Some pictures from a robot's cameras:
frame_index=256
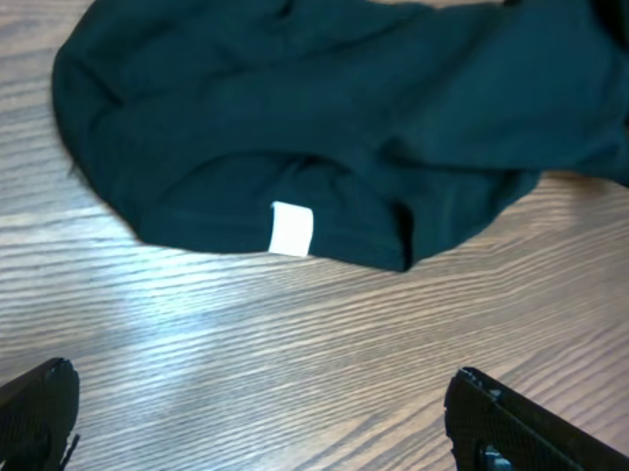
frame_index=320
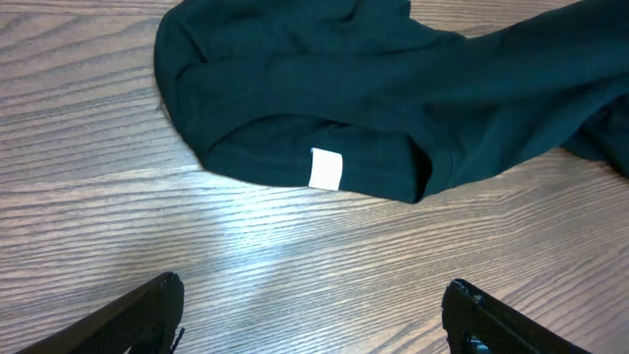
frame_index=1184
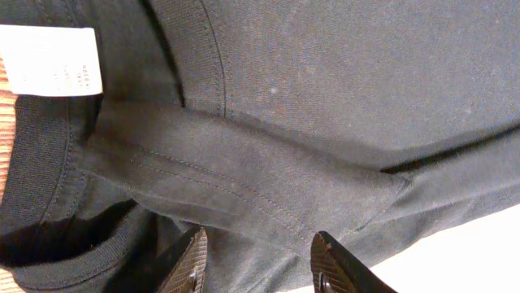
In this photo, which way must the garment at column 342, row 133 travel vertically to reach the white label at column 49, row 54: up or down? Up.
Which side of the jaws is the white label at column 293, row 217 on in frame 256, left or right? Right.
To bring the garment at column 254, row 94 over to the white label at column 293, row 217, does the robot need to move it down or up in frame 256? Down.
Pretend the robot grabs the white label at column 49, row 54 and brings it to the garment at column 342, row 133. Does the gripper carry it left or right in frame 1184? Right.
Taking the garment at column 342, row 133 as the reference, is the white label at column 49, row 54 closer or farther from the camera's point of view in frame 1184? Closer.
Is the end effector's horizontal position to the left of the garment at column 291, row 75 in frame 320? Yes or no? No.
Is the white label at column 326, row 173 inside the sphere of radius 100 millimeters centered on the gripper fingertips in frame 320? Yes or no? No.
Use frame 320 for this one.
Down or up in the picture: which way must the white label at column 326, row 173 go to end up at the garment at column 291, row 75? Up.
